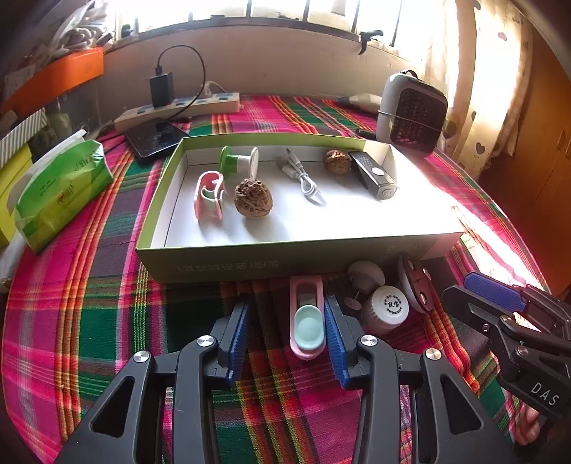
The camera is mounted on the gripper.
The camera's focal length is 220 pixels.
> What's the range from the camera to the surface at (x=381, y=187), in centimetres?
19.0 centimetres.
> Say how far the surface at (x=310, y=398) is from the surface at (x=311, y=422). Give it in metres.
0.014 metres.
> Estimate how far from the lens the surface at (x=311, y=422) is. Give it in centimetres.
8.7 centimetres.
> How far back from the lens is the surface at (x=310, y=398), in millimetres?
96 millimetres.
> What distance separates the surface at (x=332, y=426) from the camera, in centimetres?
8.5 centimetres.
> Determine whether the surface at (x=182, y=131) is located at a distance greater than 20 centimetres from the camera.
Yes.
